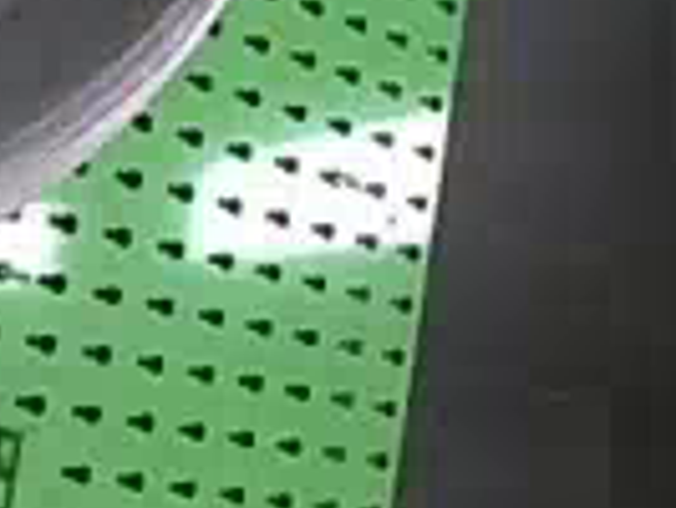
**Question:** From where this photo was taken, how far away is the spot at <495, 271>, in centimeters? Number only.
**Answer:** 123.5

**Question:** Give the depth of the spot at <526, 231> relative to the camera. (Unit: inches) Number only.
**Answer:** 49.7

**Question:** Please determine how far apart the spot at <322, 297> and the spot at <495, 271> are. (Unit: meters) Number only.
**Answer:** 0.283

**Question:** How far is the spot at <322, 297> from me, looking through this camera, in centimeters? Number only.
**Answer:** 102.0

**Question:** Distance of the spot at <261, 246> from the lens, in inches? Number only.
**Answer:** 38.7

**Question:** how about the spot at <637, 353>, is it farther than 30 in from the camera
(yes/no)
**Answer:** yes

